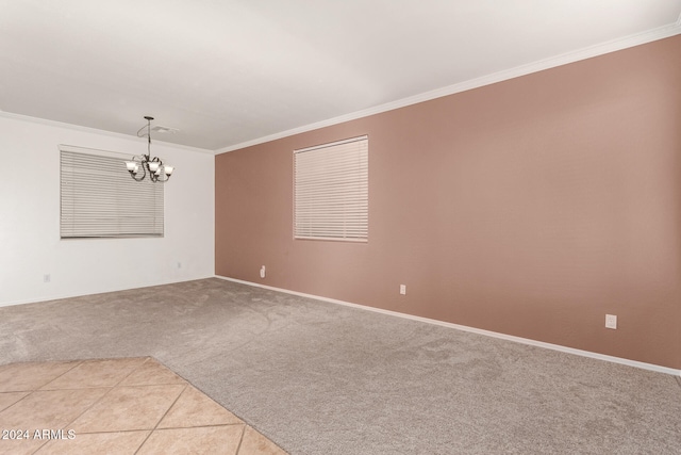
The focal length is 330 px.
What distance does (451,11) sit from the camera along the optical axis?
244 cm

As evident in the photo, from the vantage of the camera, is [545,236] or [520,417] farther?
[545,236]

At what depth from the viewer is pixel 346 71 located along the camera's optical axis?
3410 millimetres

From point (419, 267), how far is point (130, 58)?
3697 millimetres

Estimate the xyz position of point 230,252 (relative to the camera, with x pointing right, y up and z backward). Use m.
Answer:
(-2.22, -0.49, -6.73)

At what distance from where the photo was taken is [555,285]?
315cm

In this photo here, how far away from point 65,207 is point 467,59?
601 centimetres

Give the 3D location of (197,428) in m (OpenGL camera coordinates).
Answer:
(-0.83, -1.17, -1.94)

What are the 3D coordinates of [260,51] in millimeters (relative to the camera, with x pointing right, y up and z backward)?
(-719, 1571, -2988)

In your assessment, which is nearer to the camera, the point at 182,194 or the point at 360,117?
the point at 360,117

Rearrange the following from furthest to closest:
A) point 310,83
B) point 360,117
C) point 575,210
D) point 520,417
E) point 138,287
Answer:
point 138,287
point 360,117
point 310,83
point 575,210
point 520,417

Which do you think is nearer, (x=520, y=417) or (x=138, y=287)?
(x=520, y=417)

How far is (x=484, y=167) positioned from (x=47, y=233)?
20.3ft

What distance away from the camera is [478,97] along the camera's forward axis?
3623 mm

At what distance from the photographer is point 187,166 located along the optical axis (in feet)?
21.9

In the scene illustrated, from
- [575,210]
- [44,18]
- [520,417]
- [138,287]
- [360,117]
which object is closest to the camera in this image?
[520,417]

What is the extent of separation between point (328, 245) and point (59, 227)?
13.7 feet

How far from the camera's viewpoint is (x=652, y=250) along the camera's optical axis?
8.93 ft

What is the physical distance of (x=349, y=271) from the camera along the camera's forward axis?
4785 millimetres

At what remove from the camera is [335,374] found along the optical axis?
8.57 feet

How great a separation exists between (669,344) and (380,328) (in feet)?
8.01

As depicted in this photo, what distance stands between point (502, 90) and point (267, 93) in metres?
2.60

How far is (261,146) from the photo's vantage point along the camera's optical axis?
609 cm
